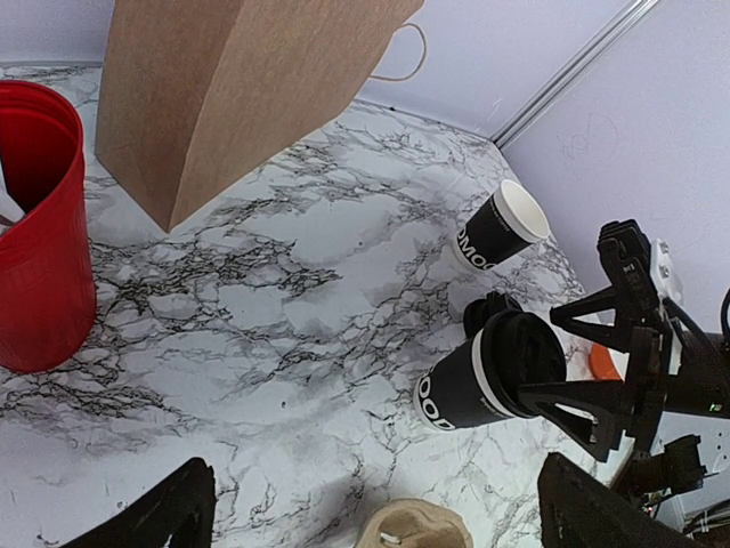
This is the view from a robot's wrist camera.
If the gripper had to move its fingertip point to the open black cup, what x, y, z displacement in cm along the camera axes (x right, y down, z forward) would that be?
(15.5, -11.6, 34.5)
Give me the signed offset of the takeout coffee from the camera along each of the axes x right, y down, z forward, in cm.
(7.9, 7.4, 26.7)
